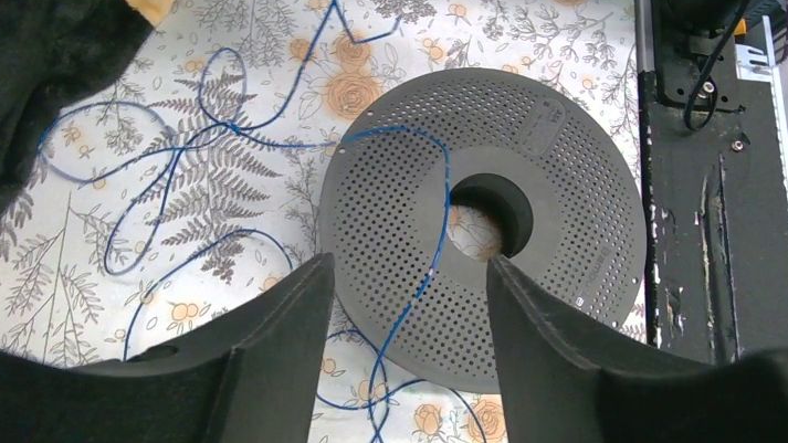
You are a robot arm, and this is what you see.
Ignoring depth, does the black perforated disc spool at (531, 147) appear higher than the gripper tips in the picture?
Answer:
Yes
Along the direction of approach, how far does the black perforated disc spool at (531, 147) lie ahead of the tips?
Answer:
138 mm
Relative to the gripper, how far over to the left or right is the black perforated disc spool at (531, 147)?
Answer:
Right 73 mm
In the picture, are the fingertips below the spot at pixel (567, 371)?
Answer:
No
